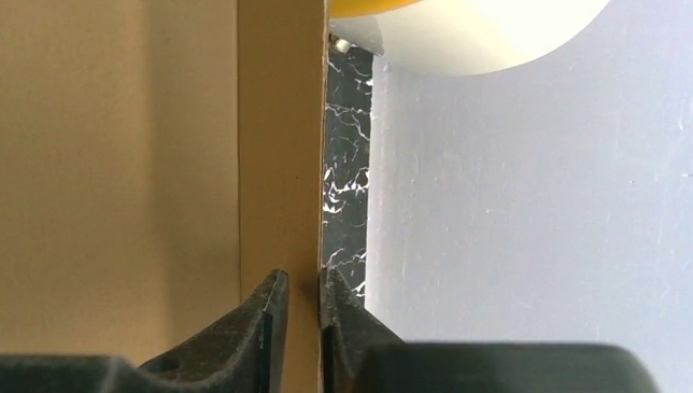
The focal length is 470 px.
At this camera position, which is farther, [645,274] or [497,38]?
[645,274]

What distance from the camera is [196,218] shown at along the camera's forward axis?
186 millimetres

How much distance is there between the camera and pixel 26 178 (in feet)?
0.50

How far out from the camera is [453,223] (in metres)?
0.51

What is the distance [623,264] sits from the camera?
41.9cm

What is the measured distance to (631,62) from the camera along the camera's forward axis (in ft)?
1.36

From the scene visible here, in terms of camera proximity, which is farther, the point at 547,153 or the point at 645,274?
the point at 547,153

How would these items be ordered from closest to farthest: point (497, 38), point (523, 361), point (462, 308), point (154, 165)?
point (523, 361)
point (154, 165)
point (497, 38)
point (462, 308)

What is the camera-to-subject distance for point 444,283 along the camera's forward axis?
0.51m

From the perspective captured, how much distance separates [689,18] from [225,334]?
0.46 meters

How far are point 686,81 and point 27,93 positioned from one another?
0.46 m

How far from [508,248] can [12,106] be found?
0.43 meters

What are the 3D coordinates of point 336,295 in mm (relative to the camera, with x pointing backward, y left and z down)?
(-113, 3, 24)

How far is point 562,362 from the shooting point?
0.03m

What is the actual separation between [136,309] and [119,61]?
9.3 centimetres

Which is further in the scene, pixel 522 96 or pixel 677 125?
pixel 522 96

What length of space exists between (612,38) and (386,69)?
0.22m

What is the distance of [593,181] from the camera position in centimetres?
43.1

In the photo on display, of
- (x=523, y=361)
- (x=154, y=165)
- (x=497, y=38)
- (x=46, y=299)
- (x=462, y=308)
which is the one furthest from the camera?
(x=462, y=308)

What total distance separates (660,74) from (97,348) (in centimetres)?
45.3

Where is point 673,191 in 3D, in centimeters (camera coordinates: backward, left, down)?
(-39.9, -27.2, -0.4)

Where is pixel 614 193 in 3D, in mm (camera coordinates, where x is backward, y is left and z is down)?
(-423, -237, -2)

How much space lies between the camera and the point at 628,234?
1.367 feet
